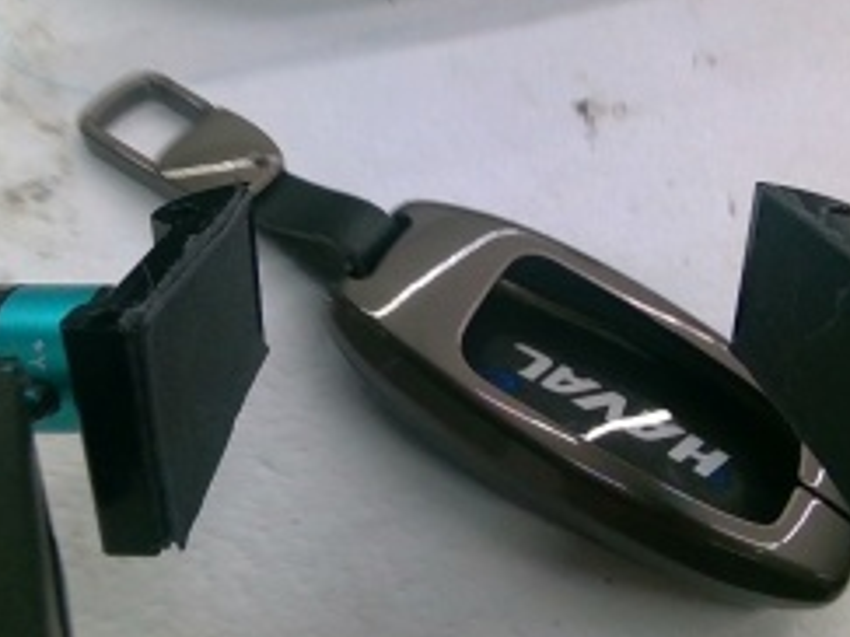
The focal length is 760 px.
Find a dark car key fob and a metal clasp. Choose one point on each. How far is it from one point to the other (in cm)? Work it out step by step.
Dark car key fob: at (589, 400), depth: about 11.9 cm
Metal clasp: at (218, 152), depth: about 14.7 cm
Gap in the image plane: about 7.8 cm
Depth gap = 14.7 - 11.9 = 2.8 cm
Straight-line distance = sqrt(gap in the image plane^2 + depth gap^2) = sqrt(7.8^2 + 2.8^2) = 8.3 cm
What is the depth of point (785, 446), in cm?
10.4
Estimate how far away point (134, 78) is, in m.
0.162
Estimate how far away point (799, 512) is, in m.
0.111
